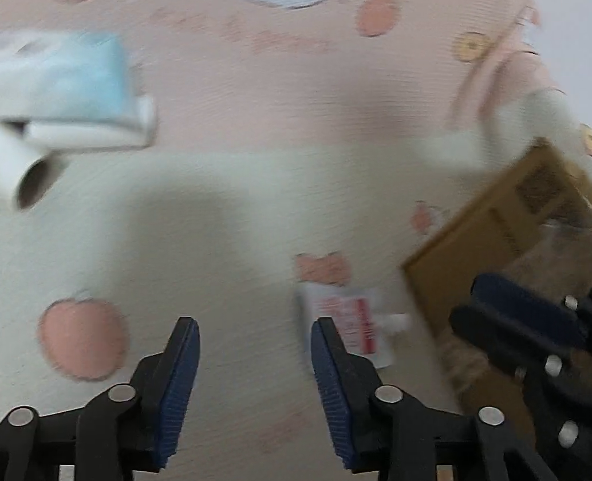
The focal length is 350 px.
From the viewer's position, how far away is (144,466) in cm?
6.2

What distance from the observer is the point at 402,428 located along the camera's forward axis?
68 millimetres

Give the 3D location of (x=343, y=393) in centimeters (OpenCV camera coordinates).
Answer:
(1.2, 3.8, 8.2)

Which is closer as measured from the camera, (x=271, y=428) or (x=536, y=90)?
(x=271, y=428)

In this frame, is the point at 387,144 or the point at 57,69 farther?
the point at 387,144

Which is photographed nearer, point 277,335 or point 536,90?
point 277,335

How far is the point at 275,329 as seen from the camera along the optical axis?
244mm

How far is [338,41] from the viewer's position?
368 mm

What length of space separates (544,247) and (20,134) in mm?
377

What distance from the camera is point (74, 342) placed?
0.173m

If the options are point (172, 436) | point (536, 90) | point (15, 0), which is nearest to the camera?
point (172, 436)

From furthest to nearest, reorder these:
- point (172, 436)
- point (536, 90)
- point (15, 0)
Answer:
point (536, 90) → point (15, 0) → point (172, 436)

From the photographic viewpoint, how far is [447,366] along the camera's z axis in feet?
0.974

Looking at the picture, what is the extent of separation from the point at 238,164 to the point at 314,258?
10.9 centimetres

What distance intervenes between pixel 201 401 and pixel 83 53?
9.31 inches

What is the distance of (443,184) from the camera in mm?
487

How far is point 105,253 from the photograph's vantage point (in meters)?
0.212

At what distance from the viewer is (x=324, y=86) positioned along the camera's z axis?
391 millimetres

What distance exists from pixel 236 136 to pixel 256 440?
26.5 centimetres

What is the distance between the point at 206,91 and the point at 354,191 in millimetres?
184

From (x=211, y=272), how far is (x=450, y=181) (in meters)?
0.413

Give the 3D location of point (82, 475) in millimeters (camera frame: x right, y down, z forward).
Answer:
(-39, 45, 46)

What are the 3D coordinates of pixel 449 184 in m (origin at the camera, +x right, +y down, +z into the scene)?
(0.236, -0.084, 0.498)
